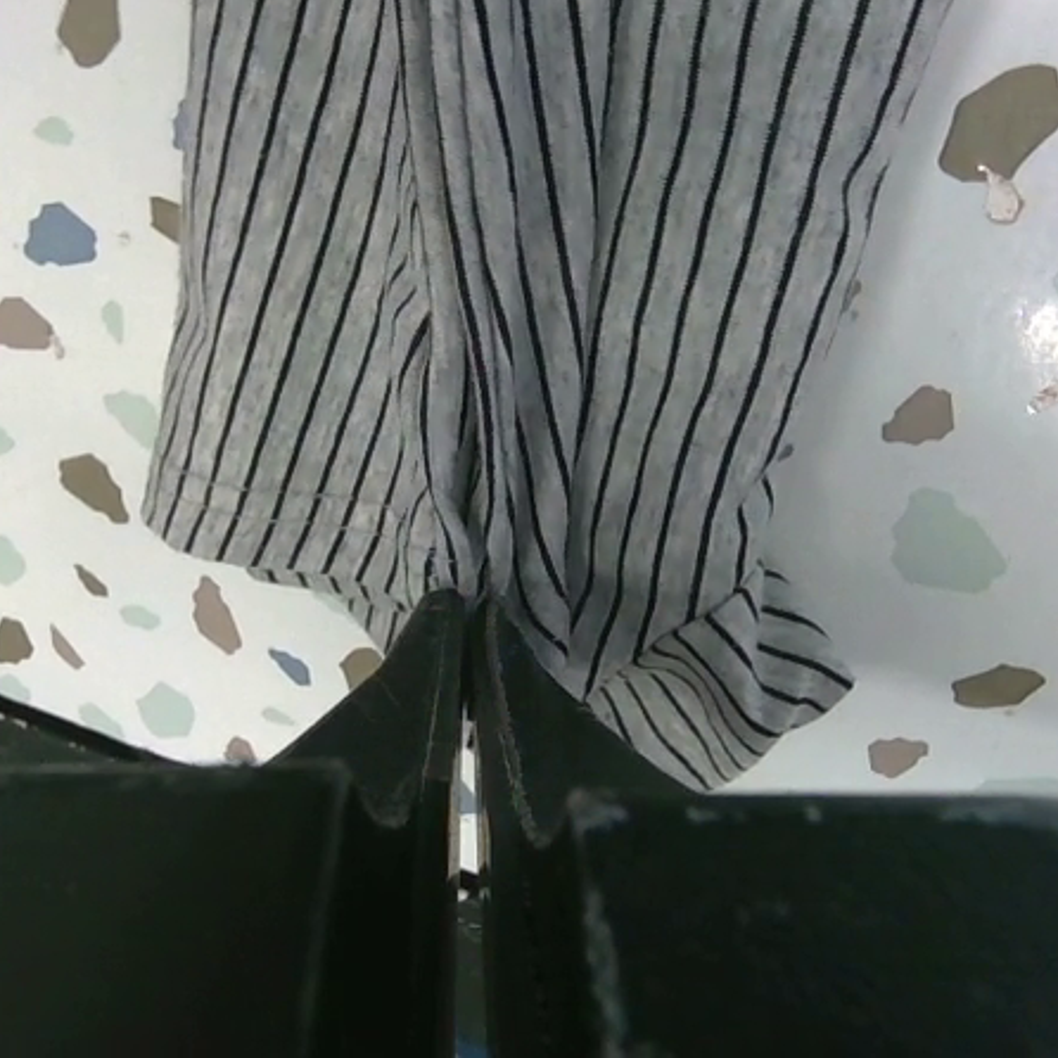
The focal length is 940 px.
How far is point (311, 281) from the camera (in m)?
0.16
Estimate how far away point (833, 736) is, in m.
0.17
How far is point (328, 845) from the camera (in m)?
0.04
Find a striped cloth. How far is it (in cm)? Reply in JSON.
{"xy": [534, 179], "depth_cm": 13.7}
